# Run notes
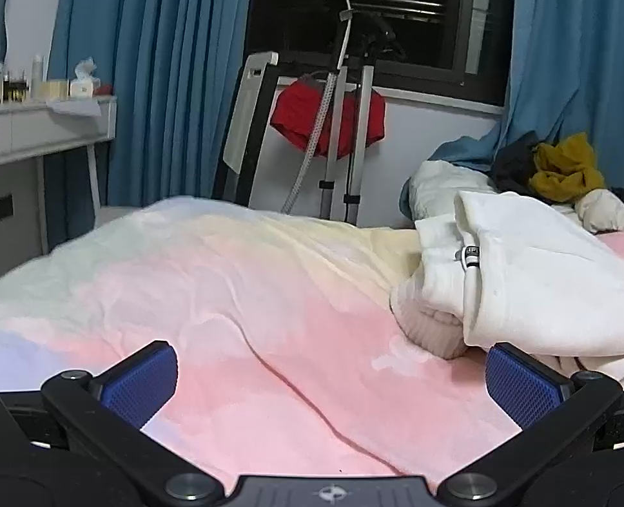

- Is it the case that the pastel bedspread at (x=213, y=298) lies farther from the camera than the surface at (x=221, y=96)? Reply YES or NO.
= NO
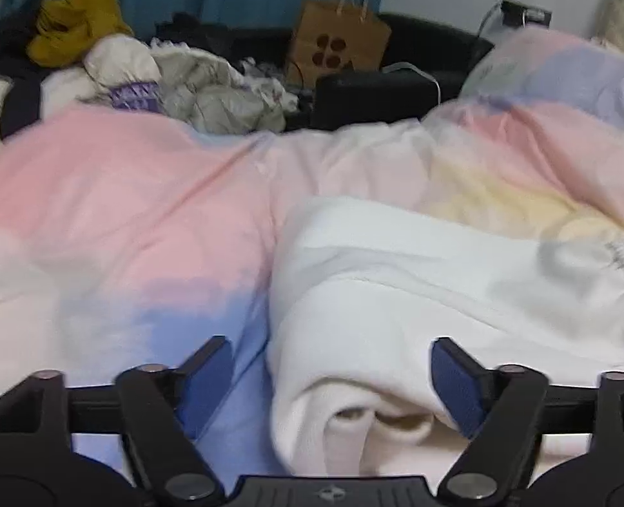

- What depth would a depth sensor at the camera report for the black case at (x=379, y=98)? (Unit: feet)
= 3.6
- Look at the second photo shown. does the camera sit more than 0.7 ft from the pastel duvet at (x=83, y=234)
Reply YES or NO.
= YES
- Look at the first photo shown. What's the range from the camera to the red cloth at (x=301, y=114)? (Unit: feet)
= 5.5
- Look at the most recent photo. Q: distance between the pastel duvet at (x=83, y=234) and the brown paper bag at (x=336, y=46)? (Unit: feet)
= 4.3
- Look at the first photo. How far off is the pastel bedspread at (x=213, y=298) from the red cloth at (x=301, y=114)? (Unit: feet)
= 4.2
